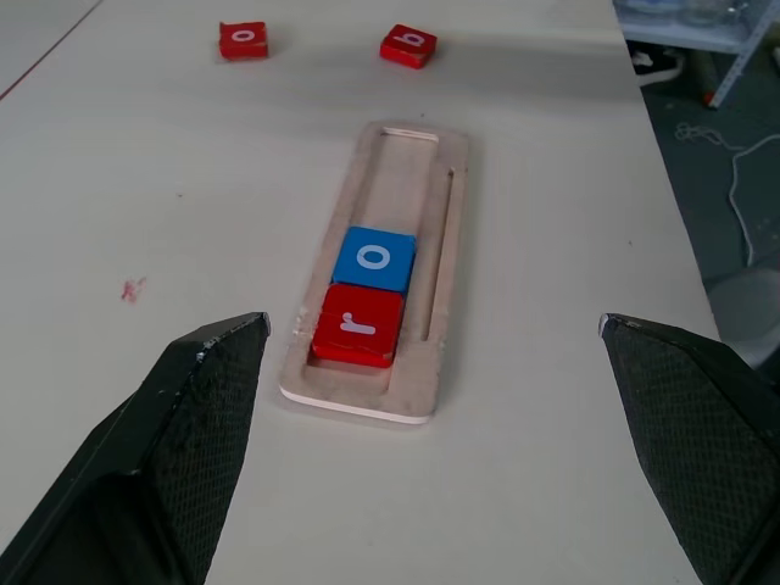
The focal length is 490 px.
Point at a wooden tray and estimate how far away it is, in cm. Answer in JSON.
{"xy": [405, 185], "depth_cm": 24.0}
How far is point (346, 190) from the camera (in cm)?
23.4
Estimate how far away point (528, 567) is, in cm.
14.8
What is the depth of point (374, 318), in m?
0.189
